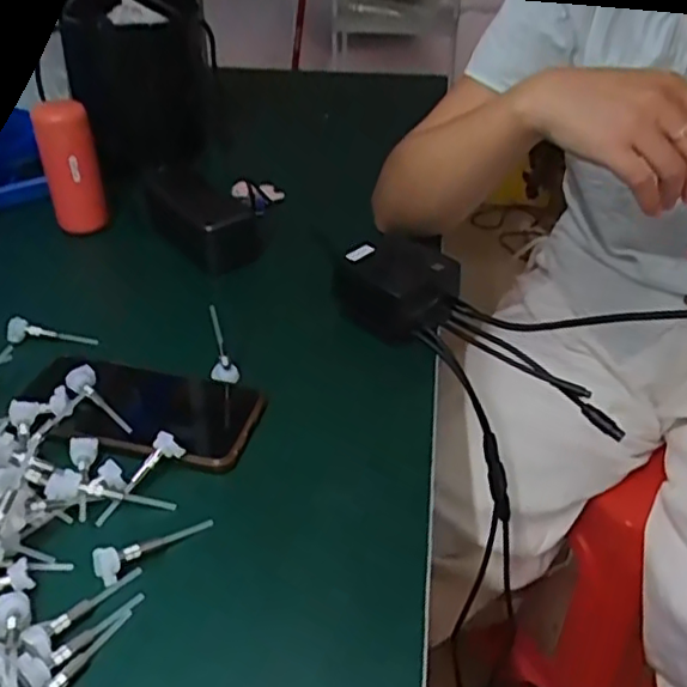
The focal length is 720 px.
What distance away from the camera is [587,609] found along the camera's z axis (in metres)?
0.852

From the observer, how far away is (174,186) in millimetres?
687

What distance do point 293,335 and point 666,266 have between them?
396mm

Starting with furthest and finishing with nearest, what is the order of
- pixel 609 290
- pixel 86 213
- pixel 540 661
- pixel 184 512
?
pixel 540 661
pixel 609 290
pixel 86 213
pixel 184 512

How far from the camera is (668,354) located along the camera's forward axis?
28.33 inches

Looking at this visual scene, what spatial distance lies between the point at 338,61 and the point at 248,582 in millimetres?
1682

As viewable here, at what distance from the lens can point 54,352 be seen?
558mm

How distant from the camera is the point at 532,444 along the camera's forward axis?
2.396 feet

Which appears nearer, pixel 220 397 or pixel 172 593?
pixel 172 593

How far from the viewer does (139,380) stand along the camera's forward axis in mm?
521

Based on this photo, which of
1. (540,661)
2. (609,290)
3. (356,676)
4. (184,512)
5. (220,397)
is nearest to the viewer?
(356,676)

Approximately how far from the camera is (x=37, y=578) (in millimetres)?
387

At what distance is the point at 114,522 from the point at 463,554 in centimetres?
39.6

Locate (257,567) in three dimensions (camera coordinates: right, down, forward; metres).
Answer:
(-0.048, 0.126, 0.403)

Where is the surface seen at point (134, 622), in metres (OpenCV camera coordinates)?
(-0.107, 0.143, 0.367)

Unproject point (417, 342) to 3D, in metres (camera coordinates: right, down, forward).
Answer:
(0.056, 0.000, 0.546)

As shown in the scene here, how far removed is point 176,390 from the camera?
1.718ft

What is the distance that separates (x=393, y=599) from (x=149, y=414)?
0.780 feet

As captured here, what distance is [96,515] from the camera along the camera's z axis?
41.7 cm

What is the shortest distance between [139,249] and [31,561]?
360 mm

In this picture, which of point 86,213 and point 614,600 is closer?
point 86,213

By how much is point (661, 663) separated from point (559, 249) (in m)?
0.445

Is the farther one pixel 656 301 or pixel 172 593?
pixel 656 301
